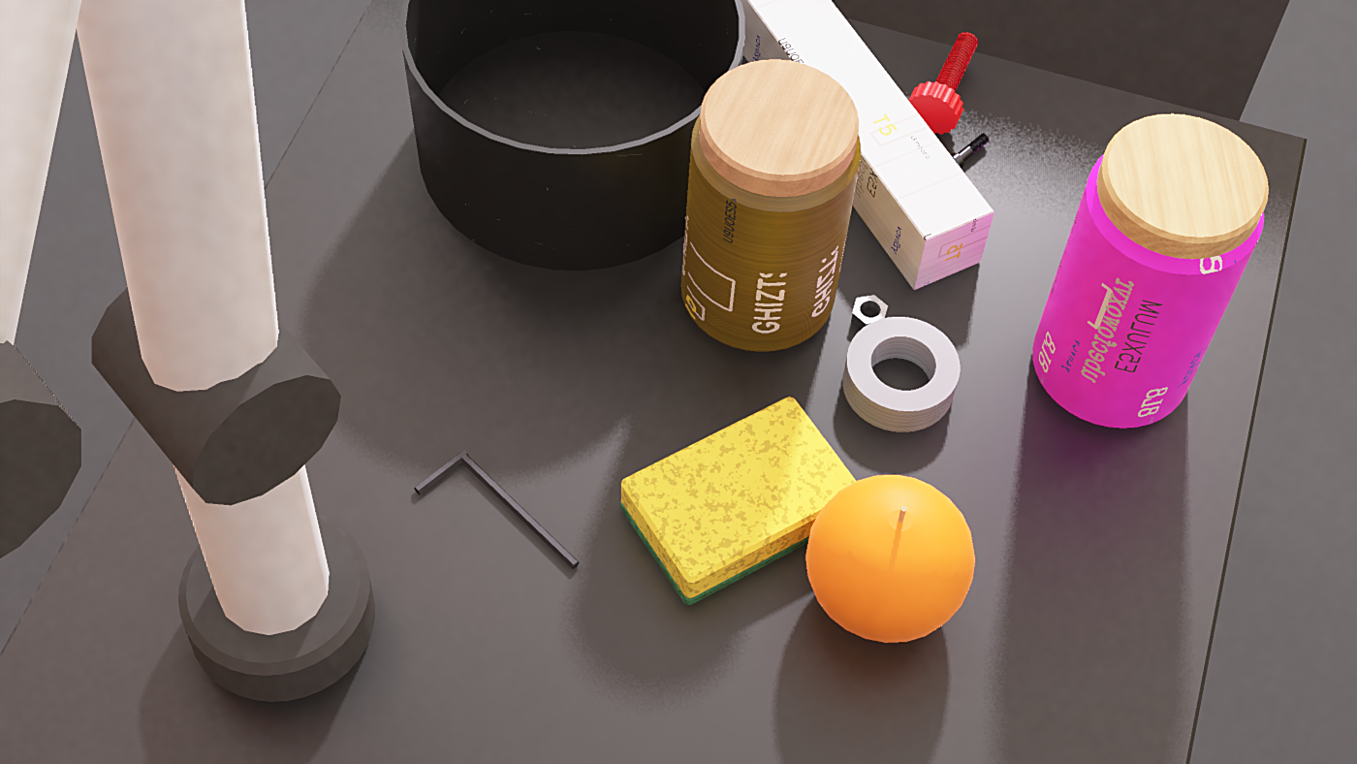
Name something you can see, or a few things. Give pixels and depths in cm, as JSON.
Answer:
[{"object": "jar", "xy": [769, 204], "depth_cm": 88.5}, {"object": "sponge", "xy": [734, 499], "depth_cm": 90.9}]

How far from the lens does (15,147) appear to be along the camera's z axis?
1.509ft

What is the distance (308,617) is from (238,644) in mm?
31

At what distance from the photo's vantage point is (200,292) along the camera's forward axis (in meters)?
0.65

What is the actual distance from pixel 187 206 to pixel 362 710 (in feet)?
1.06

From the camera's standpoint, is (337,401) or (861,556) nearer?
(337,401)

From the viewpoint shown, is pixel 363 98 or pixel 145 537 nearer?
pixel 145 537

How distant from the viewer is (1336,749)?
173.1cm

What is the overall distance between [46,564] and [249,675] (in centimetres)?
100.9

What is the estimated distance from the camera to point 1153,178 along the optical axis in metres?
0.86

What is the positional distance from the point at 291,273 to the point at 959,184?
340 millimetres

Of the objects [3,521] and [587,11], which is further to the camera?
[587,11]

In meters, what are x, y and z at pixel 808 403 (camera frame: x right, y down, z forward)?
(0.064, 0.011, 0.969)

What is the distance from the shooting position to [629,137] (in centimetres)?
105.3

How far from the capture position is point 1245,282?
40.22 inches

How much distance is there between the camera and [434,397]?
0.96m

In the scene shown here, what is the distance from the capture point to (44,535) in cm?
179.4

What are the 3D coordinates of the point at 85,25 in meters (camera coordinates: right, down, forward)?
(-0.168, -0.101, 0.562)
